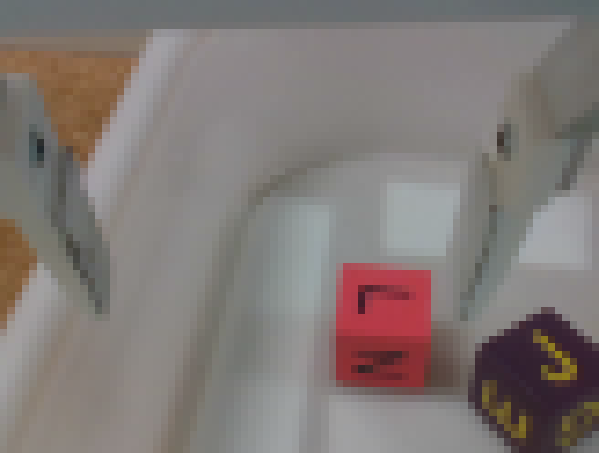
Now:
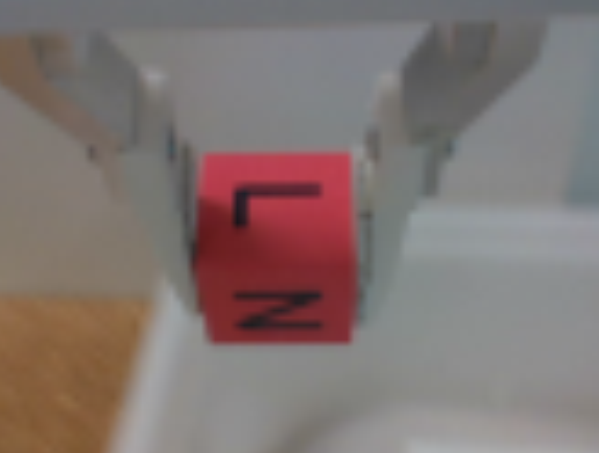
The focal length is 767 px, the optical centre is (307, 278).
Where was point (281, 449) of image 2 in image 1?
[275, 186]
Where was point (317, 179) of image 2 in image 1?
out of view
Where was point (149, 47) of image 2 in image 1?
out of view
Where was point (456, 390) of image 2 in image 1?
[438, 141]
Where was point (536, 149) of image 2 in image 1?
out of view
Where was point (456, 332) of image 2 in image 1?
[440, 80]
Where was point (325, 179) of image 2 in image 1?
out of view
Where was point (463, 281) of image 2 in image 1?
[448, 24]
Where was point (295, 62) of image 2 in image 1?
out of view
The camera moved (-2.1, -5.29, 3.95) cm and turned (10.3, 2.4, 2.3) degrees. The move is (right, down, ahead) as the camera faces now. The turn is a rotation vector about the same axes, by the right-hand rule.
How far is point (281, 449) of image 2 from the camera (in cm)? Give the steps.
Same point in image 1: (275, 186)
Lens distortion: small
Without the rotation = (275, 186) rotated by (-10.3, -2.4, -2.3) degrees = (242, 326)
Disparity in y = 326 - 449 = -123 px
Pixels from centre = 326 - 278 = 48 px
Depth = (focal length · move down - pixels from centre · move ahead) / disparity = (767 · (-5.29) - 48 · 3.95) / (-123) = (-4057.43 - 189.6) / (-123) = -4247.03 / (-123) = 34.5 cm
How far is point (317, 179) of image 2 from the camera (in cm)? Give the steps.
Same point in image 1: out of view, so can't triangulate
Depth by eye ≈ 17.5 cm
